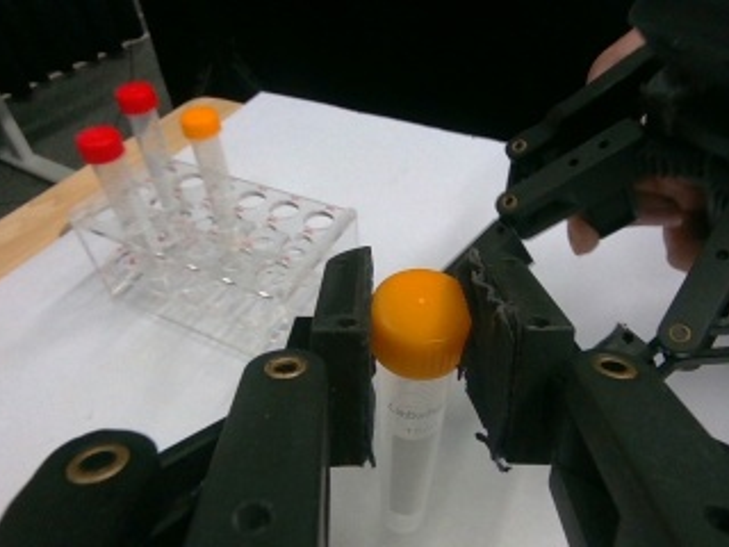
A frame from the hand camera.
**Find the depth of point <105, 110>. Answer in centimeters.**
Roughly 188.6cm from the viewpoint.

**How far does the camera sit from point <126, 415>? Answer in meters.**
About 0.281m.

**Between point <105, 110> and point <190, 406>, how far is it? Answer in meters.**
Somewhere around 1.956m.

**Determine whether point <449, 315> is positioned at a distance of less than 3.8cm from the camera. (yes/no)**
No

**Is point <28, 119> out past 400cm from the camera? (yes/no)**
No

